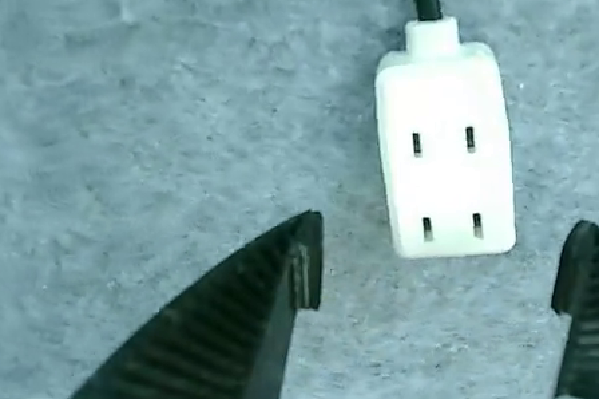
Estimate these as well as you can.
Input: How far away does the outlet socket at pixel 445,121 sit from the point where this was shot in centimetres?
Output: 14 centimeters
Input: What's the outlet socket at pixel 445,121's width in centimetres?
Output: 3 centimeters
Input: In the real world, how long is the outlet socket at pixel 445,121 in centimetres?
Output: 6 centimeters
